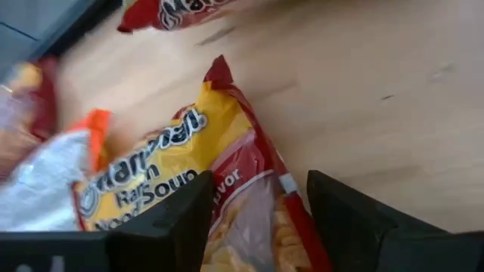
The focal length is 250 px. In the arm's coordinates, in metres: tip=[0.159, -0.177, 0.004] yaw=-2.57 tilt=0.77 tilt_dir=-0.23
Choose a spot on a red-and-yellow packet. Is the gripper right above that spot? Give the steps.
Red-and-yellow packet: pixel (219, 181)
Where the gripper would land: (264, 178)
Gap right in the picture ≈ -0.013 m
Gap up in the picture ≈ -0.001 m
Picture right, in the arm's axes = (cos(yaw), sin(yaw)) = (cos(-2.57), sin(-2.57)) = (-0.841, -0.541)
Picture up, in the arm's axes = (-sin(yaw), cos(yaw)) = (0.541, -0.841)
Move = gap right × picture right + gap up × picture up = -0.013 × (-0.841, -0.541) + (-0.001) × (0.541, -0.841) = (0.010, 0.008) m
Goal = tip + move = (0.159, -0.177) + (0.010, 0.008) = (0.169, -0.169) m
Length of the move = √(0.010² + 0.008²) = 0.013 m
Lined up (within 0.02 m)? 0.013 < 0.02, so yes
